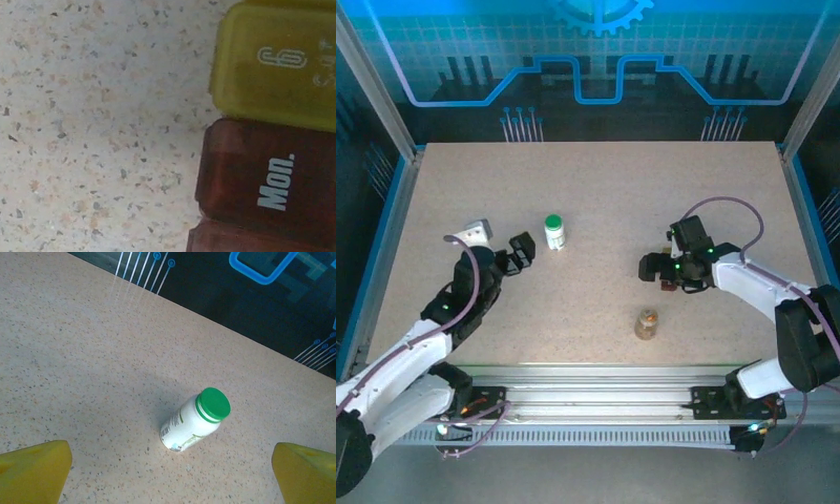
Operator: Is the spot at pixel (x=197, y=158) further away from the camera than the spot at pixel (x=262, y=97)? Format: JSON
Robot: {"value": true}
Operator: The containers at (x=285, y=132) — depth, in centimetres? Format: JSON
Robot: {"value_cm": 10.6}
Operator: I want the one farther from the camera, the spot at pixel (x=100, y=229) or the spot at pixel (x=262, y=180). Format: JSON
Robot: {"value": "spot at pixel (x=100, y=229)"}
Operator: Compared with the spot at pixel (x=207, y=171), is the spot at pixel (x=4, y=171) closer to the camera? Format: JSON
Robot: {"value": false}
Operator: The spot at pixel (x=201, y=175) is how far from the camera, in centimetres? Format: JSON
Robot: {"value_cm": 11.6}
